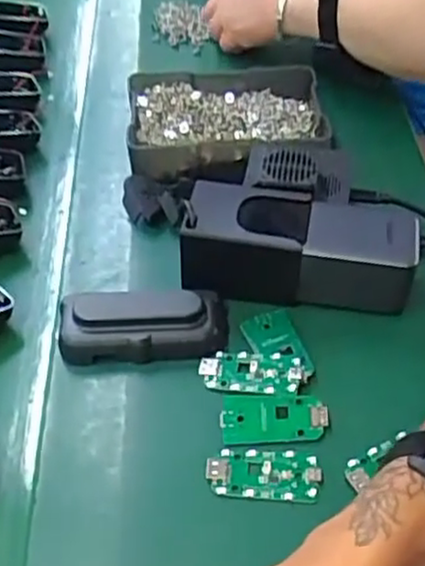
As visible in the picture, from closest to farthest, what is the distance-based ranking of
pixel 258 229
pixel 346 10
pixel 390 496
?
pixel 390 496
pixel 258 229
pixel 346 10

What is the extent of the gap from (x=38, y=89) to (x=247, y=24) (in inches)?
8.27

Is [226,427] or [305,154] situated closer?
[226,427]

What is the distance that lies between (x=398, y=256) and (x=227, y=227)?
0.11m

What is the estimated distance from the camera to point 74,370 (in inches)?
17.84

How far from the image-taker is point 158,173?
22.66 inches

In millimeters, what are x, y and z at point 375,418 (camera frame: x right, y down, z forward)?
(99, 82, 415)

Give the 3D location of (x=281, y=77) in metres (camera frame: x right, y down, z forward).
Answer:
(0.063, -0.184, 0.658)

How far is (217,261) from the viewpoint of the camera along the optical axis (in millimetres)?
478

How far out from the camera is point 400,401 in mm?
425

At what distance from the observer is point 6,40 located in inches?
29.75

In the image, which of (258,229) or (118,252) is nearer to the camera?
(258,229)

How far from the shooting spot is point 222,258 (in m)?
0.47

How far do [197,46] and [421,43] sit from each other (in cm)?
26.2

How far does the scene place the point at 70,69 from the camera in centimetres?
77.3

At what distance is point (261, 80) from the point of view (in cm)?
65.2

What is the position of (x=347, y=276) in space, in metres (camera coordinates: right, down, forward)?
(0.090, -0.004, 0.464)

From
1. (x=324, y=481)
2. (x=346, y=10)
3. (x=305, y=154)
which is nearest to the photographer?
(x=324, y=481)

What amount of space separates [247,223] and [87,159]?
0.695 feet

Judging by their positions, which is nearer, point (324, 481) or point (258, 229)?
point (324, 481)

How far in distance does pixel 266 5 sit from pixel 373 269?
360 mm

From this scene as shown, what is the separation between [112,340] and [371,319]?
17.7 centimetres

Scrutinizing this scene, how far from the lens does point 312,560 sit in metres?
0.29
